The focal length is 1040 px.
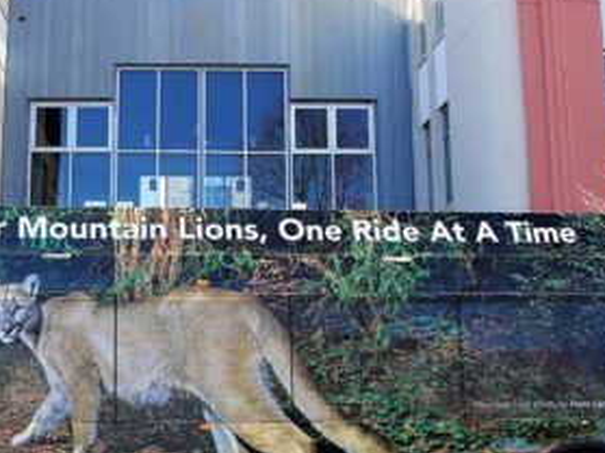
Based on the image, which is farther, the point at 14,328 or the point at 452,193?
the point at 452,193

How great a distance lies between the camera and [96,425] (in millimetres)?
8021

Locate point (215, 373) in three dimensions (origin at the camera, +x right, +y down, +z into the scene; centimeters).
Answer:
(-69, 116, 832)

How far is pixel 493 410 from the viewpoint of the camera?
8778 millimetres

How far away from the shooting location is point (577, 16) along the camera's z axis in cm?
1866

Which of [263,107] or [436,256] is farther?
[263,107]

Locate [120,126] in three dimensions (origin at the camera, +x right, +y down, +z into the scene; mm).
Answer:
(-3966, -2175, 22465)

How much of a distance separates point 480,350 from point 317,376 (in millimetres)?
1341

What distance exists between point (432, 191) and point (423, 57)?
2.94m

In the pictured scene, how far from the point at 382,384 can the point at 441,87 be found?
45.6 feet

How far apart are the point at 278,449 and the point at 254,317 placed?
1.03m

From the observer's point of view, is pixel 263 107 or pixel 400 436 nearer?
pixel 400 436

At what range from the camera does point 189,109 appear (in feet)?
74.9

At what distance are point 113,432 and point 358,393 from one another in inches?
77.1

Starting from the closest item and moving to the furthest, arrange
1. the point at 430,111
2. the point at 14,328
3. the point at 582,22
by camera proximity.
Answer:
the point at 14,328
the point at 582,22
the point at 430,111

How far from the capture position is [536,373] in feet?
29.3

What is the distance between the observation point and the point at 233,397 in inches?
327

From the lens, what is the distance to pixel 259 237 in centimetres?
859

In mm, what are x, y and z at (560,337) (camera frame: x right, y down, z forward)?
(2050, 881, 9012)

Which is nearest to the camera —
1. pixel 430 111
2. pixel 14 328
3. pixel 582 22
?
pixel 14 328

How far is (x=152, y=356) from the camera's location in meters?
8.25

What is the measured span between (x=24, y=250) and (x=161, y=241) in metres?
1.11

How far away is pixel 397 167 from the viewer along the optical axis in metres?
23.4
